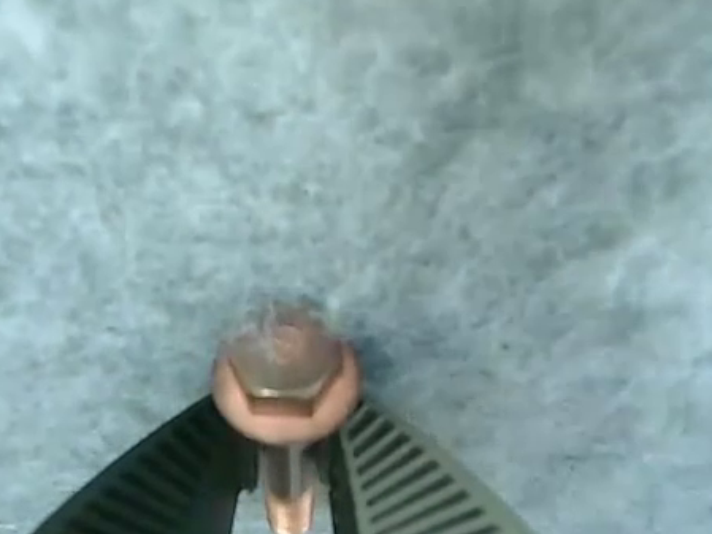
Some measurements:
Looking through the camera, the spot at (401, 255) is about 9.7 cm away.
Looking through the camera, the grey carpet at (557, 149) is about 8.6 cm away.
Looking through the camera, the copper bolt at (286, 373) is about 10.5 cm away.
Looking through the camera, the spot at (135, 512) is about 9.1 cm away.
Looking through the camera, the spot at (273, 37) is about 7.3 cm away.
